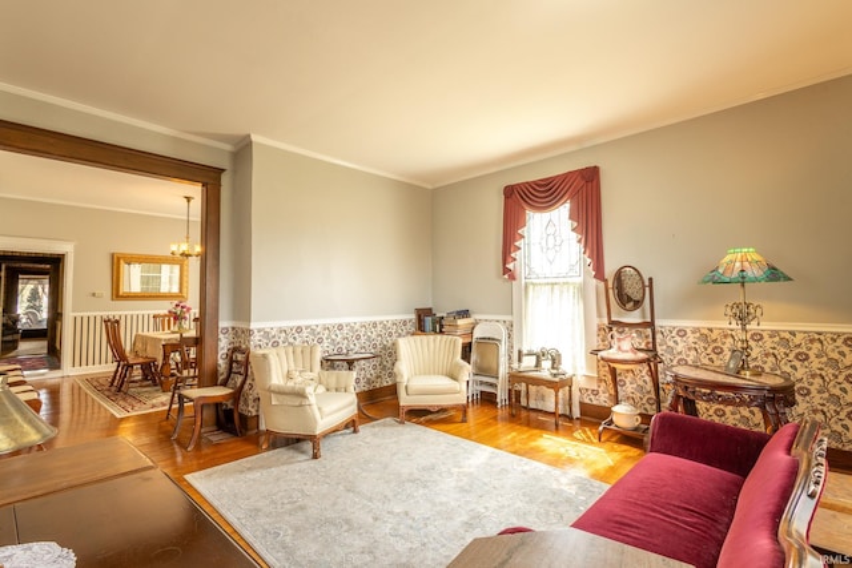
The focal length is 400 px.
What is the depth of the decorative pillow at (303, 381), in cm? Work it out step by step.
Endpoints: (286, 376), (325, 388)
Actual size ≈ 37.9 cm
Apparent size = √((325 - 286)² + (388 - 376)²) = 41 px
Depth = focal length × actual size / apparent size = 400 × 37.9 / 41 = 369.8 cm
